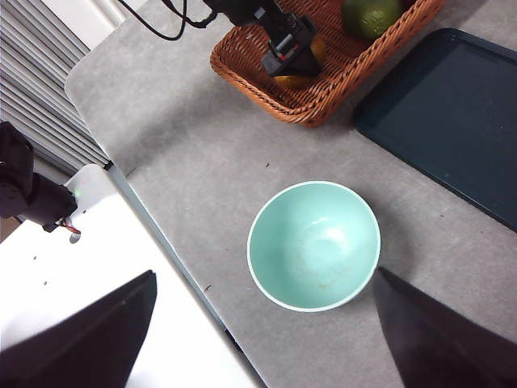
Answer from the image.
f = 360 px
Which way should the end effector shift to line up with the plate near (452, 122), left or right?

right

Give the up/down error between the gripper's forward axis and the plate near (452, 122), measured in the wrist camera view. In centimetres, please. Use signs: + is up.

0.4

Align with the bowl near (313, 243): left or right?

right

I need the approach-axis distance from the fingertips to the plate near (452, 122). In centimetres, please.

27.1

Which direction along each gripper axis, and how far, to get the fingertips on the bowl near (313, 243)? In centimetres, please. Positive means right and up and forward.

5.0, -11.2, 22.6

